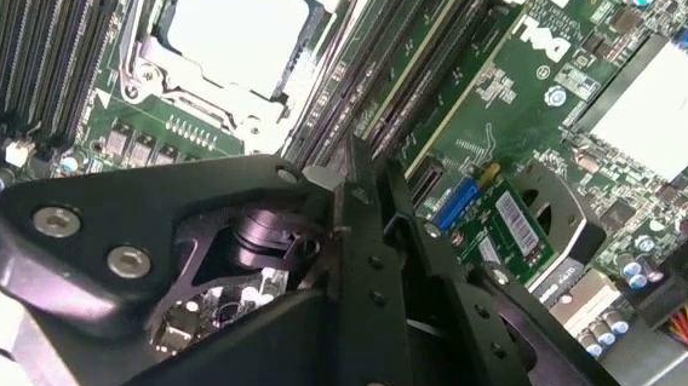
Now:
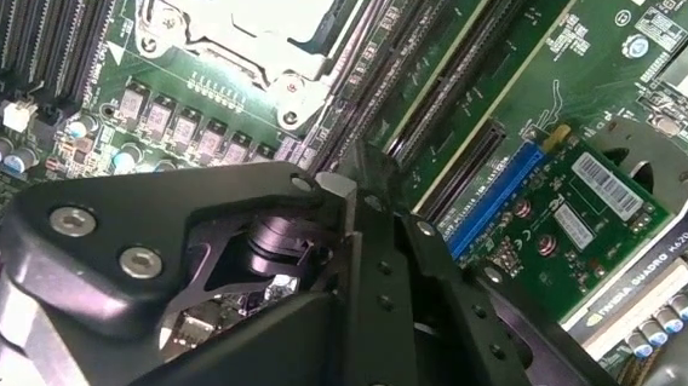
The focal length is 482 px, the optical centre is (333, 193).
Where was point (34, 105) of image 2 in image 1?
[32, 144]
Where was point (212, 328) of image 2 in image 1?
[190, 337]
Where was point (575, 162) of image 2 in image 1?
[499, 199]
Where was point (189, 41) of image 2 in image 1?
[166, 90]
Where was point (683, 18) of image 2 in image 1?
[595, 73]
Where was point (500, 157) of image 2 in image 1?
[443, 190]
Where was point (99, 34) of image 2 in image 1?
[89, 82]
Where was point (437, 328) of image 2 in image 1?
on the gripper
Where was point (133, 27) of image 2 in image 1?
[118, 77]
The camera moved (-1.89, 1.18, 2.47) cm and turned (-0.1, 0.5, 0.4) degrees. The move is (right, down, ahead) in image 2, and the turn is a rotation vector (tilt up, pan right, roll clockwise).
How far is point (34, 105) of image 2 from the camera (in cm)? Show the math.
In image 1: (32, 144)
Lens distortion: small
With the camera's turn undone = (32, 144) rotated by (0.1, -0.5, -0.4) degrees = (26, 145)
Shift in y = 145 - 105 = 40 px
Pixels from centre = 145 - 193 = -48 px
Depth = (focal length * move down - pixels from centre * move ahead) / shift = (482 * 1.18 - (-48) * 2.47) / 40 = (568.76 - (-118.56)) / 40 = 687.32 / 40 = 17.2 cm
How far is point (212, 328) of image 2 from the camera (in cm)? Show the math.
In image 1: (190, 337)
Lens distortion: small
With the camera's turn undone = (190, 337) rotated by (0.1, -0.5, -0.4) degrees = (186, 337)
Shift in x = 186 - 212 = -26 px
Pixels from centre = 186 - 333 = -147 px
Depth = (focal length * move right - pixels from centre * move ahead) / shift = (482 * (-1.89) - (-147) * 2.47) / (-26) = (-910.98 - (-363.09)) / (-26) = -547.89 / (-26) = 21.1 cm
